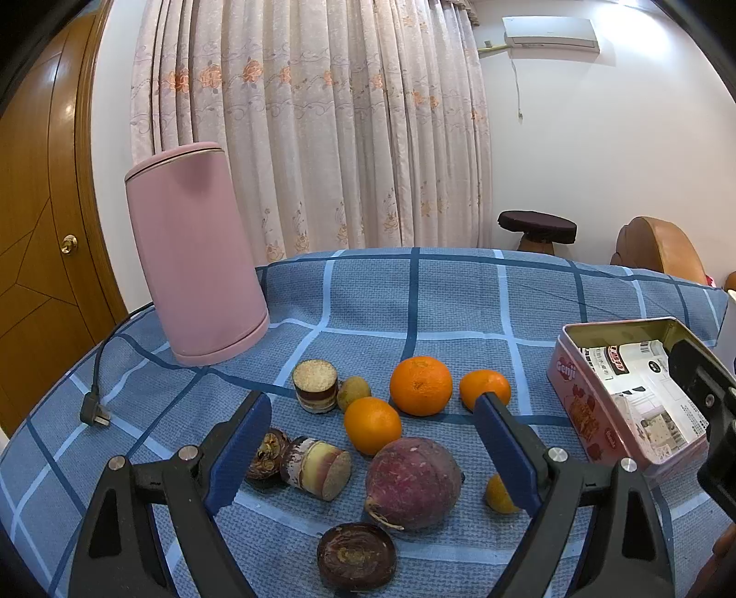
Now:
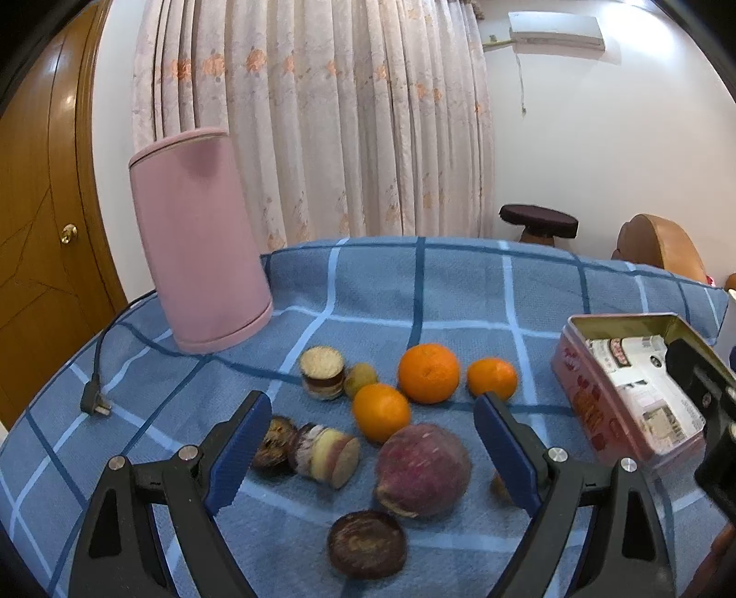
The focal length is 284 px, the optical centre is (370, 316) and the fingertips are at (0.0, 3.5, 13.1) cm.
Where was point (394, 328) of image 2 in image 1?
[388, 340]
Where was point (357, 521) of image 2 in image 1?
[347, 532]
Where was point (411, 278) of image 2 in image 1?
[405, 289]
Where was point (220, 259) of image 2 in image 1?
[215, 272]
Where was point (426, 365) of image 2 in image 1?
[418, 378]
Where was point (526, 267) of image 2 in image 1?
[521, 276]
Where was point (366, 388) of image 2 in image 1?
[357, 402]
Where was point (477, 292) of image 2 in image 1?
[472, 303]
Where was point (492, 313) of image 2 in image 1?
[487, 324]
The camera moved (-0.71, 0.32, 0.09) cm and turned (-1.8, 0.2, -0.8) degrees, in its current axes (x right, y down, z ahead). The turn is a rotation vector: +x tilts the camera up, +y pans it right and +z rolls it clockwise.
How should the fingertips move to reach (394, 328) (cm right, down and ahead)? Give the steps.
Match in image 1: (388, 340)
Lens distortion: small
With the camera's turn undone = (388, 340) rotated by (1.8, -0.2, 0.8) degrees = (387, 331)
Parallax in x = 387 - 394 = -7 px, too small to triangulate
Depth ≈ 29.0 cm
Right of the camera = (x - centre x) * depth / focal length = (394 - 370) * 29.0 / 284 = 2.5 cm
Down from the camera = (y - centre y) * depth / focal length = (328 - 316) * 29.0 / 284 = 1.2 cm
From the fingertips = (right, down, depth) - fingertips = (2.5, 1.2, 29.0) - (0.0, 3.5, 13.1) = (2.5, -2.3, 15.9) cm
Is that point where the fingertips would close? no
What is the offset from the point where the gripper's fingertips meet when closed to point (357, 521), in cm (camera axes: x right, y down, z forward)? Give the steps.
Match in image 1: (347, 532)
Lens distortion: too large to triangulate
Depth ≈ 10.9 cm
Right of the camera ≈ -0.6 cm
Down from the camera ≈ 9.7 cm
From the fingertips = (right, down, depth) - fingertips = (-0.6, 9.7, 10.9) - (0.0, 3.5, 13.1) = (-0.6, 6.2, -2.2) cm
Is that point where the fingertips would close? no
